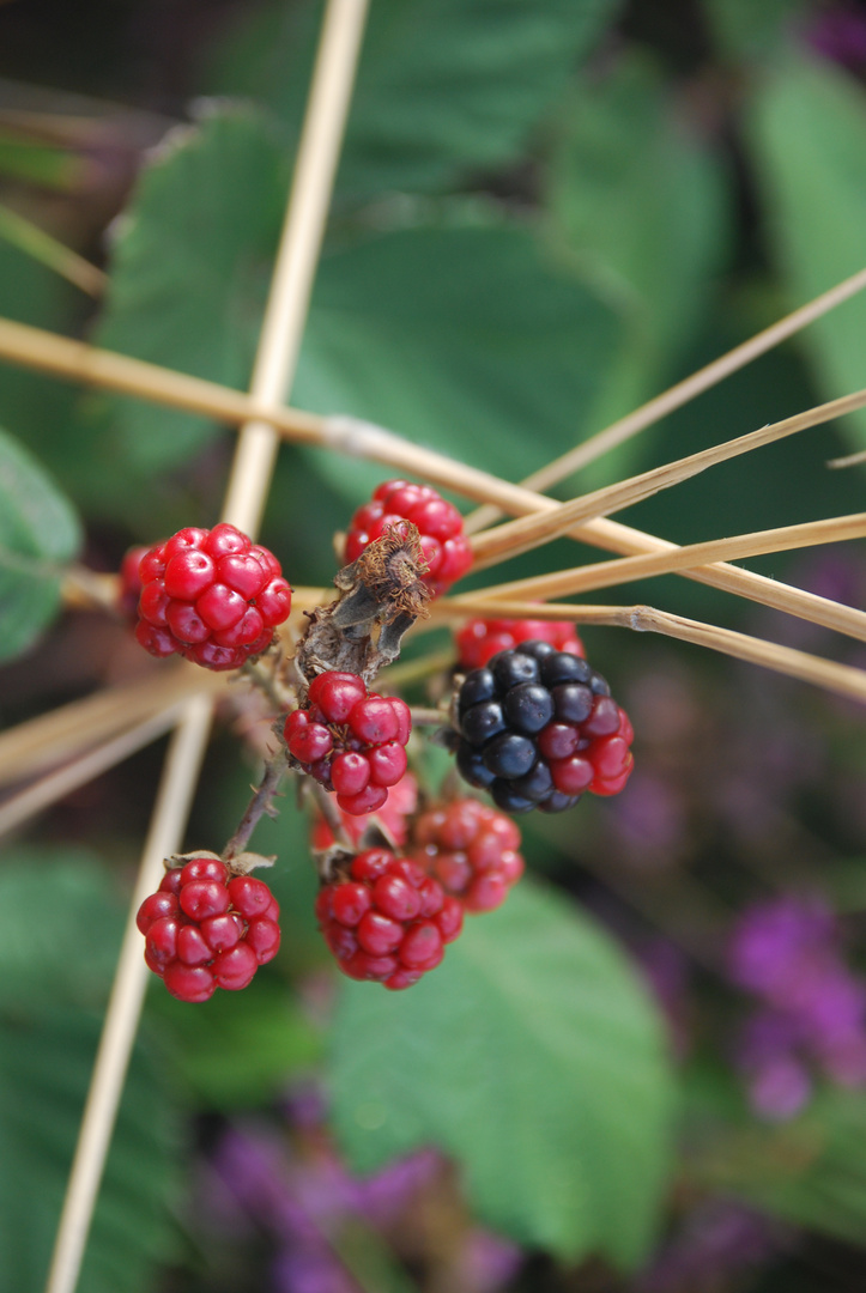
Quick one: depth of the blackberry located at <541, 729>?
Answer: 128 mm.
How far does the thorny stem located at <258, 805> lie from the point of view of this shot?
Answer: 122 mm.
Can you tell how far the surface at <303, 733> is from the camera?
Answer: 117 mm.
Checking: how far is the surface at <212, 615> from my camera right now?
Answer: 119 mm.
Which object, the surface at <1, 562> or the surface at <234, 605>, has more distance to the camera?
Answer: The surface at <1, 562>.
